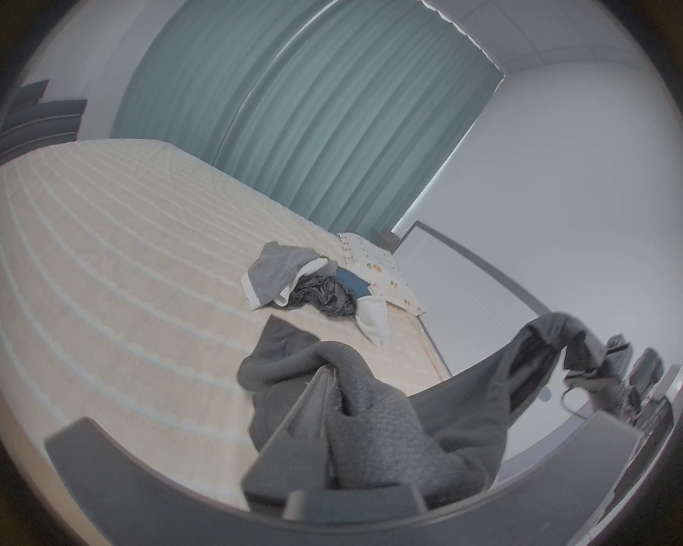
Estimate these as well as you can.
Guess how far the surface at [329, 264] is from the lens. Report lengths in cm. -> 52.6 centimeters.
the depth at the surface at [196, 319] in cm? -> 27.8 centimeters.
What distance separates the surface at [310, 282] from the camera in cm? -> 48.1 centimeters.
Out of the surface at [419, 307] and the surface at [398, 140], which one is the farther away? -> The surface at [398, 140].
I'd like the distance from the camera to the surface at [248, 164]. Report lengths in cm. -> 132.5 centimeters.
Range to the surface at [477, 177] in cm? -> 97.6 centimeters.
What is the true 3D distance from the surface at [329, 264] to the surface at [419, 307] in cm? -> 63.8 centimeters.
